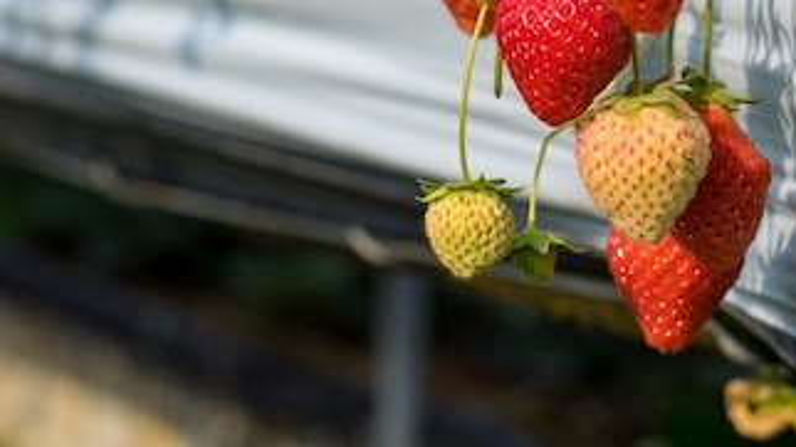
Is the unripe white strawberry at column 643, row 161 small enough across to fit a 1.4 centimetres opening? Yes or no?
no

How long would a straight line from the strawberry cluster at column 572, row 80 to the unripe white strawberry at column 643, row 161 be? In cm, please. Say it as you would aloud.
four centimetres

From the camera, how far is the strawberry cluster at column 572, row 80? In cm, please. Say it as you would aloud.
seventy-four centimetres

